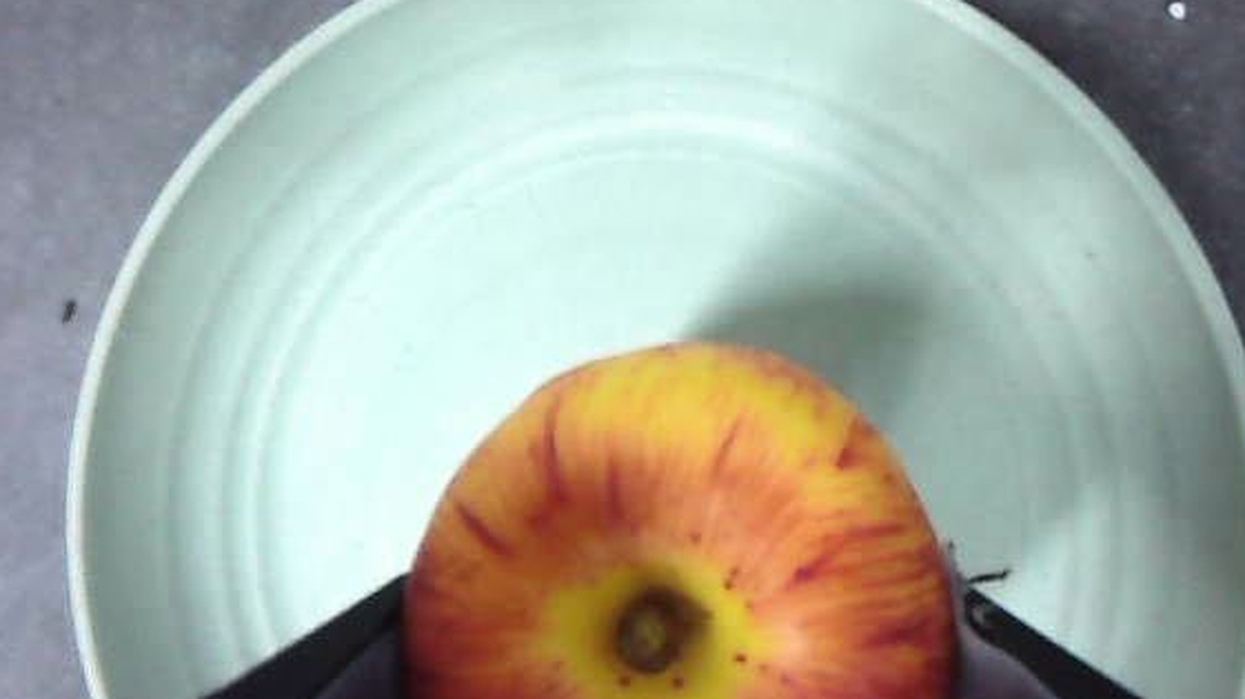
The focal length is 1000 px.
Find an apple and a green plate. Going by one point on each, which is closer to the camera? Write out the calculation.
Apple: at (677, 624), depth ≈ 10.8 cm
Green plate: at (513, 171), depth ≈ 18.5 cm
Depths: 10.8 < 18.5
Closer: apple
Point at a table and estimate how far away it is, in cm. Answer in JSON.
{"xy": [45, 80], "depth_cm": 20.6}
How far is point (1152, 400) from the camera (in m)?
0.167
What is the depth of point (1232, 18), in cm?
16.5
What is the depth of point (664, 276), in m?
0.183
